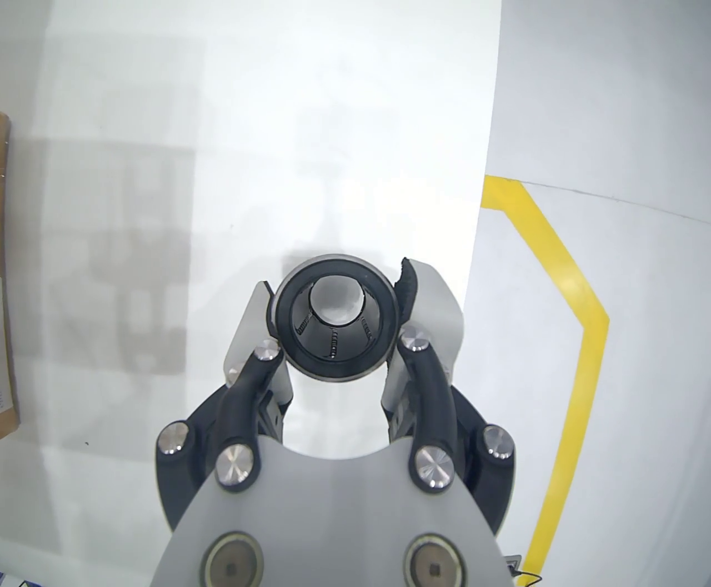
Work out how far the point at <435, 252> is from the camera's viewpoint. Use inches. 7.2
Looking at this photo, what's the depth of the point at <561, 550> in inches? 36.4
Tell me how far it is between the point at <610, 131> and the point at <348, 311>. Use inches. 46.0
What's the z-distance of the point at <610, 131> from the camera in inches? 30.5
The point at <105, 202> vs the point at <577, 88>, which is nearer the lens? point at <105, 202>
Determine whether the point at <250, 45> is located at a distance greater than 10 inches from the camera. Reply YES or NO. NO.
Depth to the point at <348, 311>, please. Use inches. 7.2
